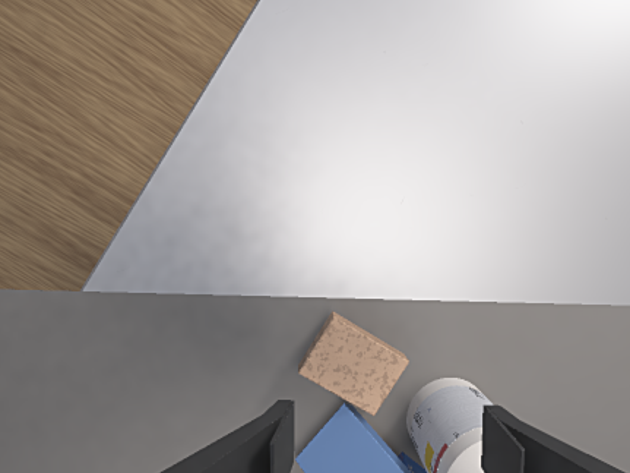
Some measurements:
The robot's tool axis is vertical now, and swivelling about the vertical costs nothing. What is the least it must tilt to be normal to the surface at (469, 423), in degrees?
90°.
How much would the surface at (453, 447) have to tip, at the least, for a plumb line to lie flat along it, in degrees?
1°.
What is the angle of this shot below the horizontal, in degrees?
87°.
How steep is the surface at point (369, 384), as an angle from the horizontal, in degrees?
0°.
